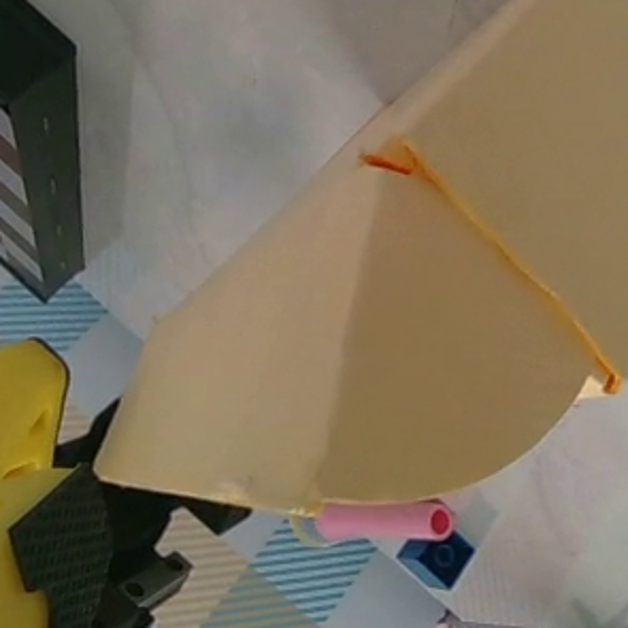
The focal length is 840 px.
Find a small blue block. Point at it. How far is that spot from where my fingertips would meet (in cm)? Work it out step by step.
Where the fingertips would meet: pixel (431, 507), depth ~ 9.3 cm
Small blue block: pixel (435, 560), depth ~ 54.3 cm
Forward = object depth - fingertip depth = 54.3 - 9.3 = 45.0 cm
Right of the fingertips ~ 1.0 cm
Down from the fingertips ~ 20.5 cm
Total distance = sqrt(forward**2 + right**2 + down**2) = sqrt(45.0**2 + 1.0**2 + 20.5**2) = 49.5 cm
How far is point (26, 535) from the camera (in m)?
0.076
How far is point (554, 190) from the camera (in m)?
0.107
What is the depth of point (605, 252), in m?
0.111
